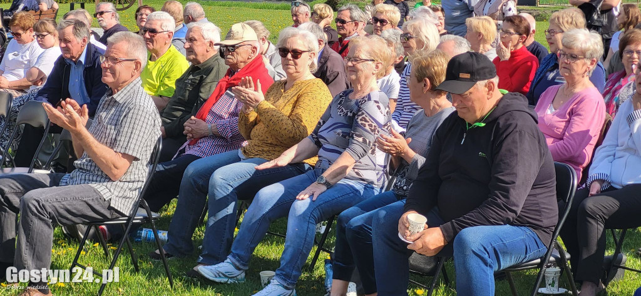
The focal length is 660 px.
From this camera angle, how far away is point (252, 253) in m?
4.56

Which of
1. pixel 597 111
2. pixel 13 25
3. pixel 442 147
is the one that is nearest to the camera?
pixel 442 147

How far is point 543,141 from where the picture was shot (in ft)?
10.8

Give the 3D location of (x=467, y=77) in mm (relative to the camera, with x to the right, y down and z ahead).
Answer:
(739, -352, 3334)

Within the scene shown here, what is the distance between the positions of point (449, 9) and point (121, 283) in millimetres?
7011

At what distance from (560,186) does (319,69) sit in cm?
340

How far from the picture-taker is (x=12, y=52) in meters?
8.31

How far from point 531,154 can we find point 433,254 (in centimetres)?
69

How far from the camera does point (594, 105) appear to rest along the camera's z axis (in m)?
4.32

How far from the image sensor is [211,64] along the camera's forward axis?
572 cm

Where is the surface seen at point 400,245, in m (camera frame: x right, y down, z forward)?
(0.42, 0.52, 3.52)

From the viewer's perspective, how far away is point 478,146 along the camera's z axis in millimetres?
3357

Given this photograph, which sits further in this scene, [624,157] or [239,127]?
[239,127]

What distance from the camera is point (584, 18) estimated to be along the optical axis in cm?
602

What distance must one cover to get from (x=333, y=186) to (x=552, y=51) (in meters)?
3.03

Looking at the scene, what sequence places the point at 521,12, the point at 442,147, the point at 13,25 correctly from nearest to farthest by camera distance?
the point at 442,147
the point at 521,12
the point at 13,25

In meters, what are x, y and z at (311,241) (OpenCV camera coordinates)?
(-0.06, 0.57, 4.07)

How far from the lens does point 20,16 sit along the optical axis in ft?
27.1

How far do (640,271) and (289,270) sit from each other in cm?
229

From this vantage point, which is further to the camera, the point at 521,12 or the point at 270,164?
the point at 521,12

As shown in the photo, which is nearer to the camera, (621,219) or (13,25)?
(621,219)

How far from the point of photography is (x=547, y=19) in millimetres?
23938

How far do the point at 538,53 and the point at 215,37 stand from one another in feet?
10.3
